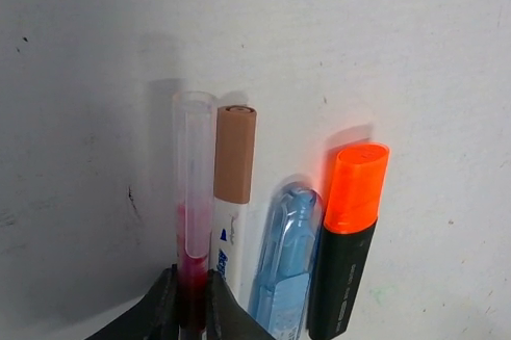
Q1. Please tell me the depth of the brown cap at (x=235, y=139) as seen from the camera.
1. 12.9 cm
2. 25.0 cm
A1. 1. 12.9 cm

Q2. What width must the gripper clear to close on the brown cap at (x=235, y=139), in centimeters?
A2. 1.2 cm.

